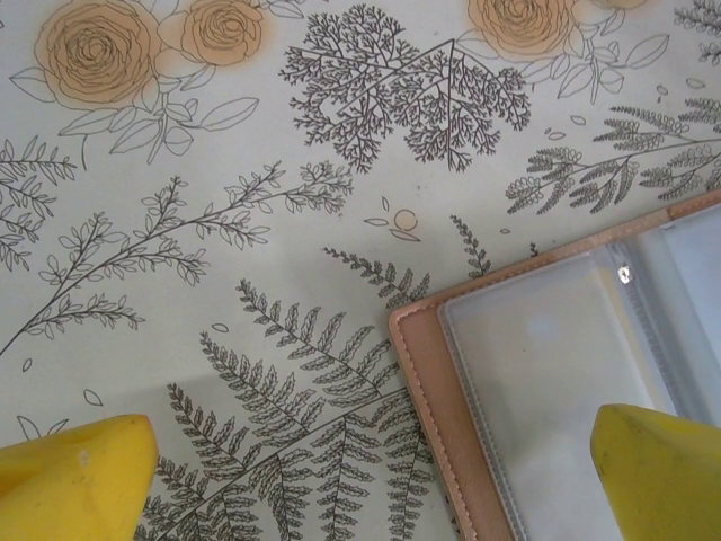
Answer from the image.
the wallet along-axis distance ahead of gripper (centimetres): 4.1
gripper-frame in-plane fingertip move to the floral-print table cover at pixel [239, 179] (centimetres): left 4.3, up 3.6
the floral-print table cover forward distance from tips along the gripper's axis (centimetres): 7.2
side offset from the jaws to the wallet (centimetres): right 4.4
